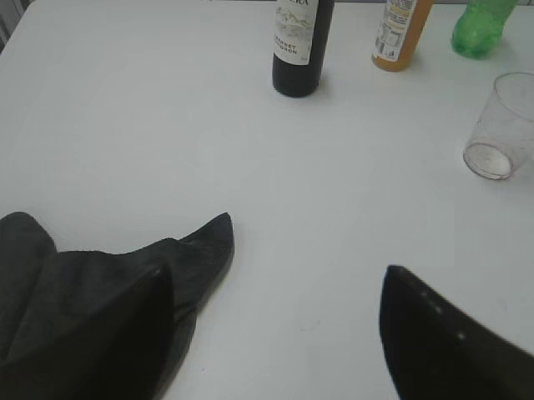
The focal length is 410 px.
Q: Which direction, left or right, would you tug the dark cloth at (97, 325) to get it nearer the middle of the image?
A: right
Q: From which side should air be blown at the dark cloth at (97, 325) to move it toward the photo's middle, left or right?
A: left
